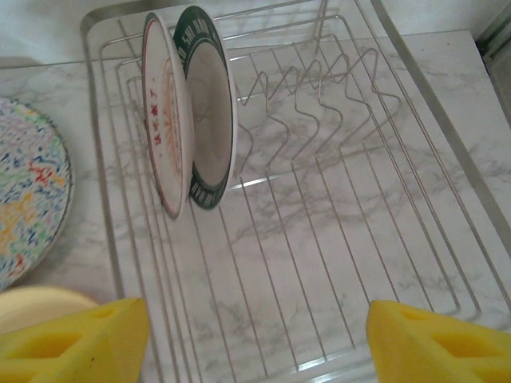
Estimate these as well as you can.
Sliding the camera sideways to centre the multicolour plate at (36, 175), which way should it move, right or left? left
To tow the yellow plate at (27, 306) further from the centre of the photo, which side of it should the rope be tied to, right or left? left
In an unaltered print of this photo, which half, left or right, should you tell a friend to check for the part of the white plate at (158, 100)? left
